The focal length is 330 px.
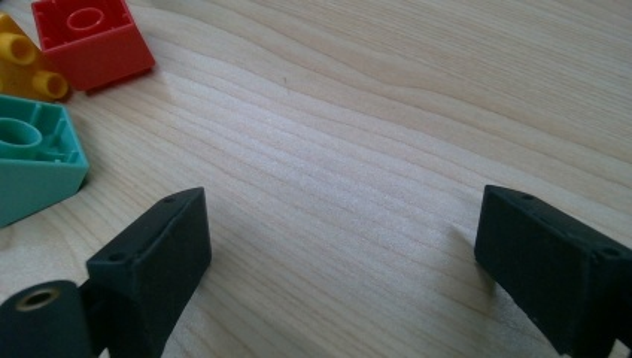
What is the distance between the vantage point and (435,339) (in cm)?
8.8

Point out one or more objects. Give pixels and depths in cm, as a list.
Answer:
- tabletop (386, 112): 12.7 cm
- red block (90, 41): 11.5 cm

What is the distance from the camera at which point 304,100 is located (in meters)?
0.13

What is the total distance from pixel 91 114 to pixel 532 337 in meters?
0.17

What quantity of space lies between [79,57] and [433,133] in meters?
0.13

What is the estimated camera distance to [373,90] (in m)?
0.13

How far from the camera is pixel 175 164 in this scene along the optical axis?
11.5 cm

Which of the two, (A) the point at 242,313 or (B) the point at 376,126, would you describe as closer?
(A) the point at 242,313

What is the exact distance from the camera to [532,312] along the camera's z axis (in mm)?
69

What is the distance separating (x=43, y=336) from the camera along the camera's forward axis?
0.04 metres

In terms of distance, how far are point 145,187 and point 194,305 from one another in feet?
0.15

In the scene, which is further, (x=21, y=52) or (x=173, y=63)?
(x=173, y=63)

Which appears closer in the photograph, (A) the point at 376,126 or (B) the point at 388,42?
(A) the point at 376,126

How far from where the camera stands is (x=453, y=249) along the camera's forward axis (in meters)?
0.10

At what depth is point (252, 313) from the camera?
0.09 meters

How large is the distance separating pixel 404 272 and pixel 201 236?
5.9 centimetres

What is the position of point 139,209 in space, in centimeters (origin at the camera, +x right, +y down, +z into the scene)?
(-5.8, 1.0, 10.7)

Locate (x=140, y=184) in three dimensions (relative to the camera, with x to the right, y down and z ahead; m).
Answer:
(-0.060, 0.002, 0.111)
